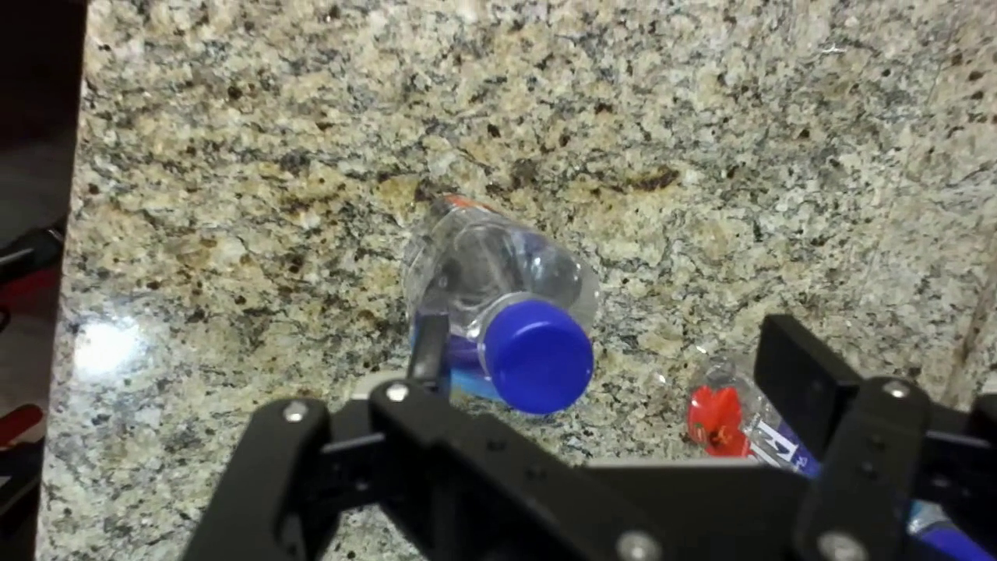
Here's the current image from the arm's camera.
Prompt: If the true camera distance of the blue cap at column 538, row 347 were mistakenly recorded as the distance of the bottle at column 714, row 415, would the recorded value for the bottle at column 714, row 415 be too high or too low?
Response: too low

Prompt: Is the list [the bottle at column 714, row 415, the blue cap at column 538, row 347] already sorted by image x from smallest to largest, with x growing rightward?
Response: no

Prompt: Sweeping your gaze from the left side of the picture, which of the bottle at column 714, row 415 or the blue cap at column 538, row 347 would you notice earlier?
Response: the blue cap

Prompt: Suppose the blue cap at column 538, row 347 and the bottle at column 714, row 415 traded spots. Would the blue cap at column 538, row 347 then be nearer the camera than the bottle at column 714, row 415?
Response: no

